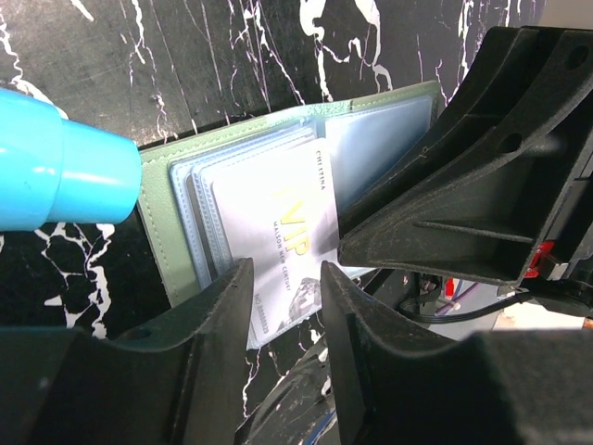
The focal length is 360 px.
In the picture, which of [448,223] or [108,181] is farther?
[448,223]

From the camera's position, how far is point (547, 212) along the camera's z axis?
0.143 meters

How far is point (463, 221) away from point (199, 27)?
0.426 ft

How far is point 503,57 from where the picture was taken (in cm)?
15.2

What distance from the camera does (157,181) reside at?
12.4cm

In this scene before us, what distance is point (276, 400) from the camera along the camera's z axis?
225 millimetres

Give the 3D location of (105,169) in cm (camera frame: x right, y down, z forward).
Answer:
(-4.5, -1.4, 8.8)

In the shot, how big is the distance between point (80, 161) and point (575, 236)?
180 mm

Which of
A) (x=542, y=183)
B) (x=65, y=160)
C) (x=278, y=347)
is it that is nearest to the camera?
(x=65, y=160)

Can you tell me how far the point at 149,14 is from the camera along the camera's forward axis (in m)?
0.112

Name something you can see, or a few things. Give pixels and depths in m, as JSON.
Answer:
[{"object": "blue marker", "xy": [56, 158], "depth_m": 0.077}, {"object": "pale vip credit card", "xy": [278, 222], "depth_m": 0.154}]

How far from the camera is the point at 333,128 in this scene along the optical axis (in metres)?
0.166

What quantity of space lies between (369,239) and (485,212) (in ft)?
0.171

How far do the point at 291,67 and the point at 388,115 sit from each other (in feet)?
0.191

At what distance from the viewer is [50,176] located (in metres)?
0.077

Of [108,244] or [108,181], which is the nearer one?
[108,181]

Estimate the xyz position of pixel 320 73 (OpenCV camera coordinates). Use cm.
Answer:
(1.5, -7.3, 17.4)

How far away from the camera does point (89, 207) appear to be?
8.9cm
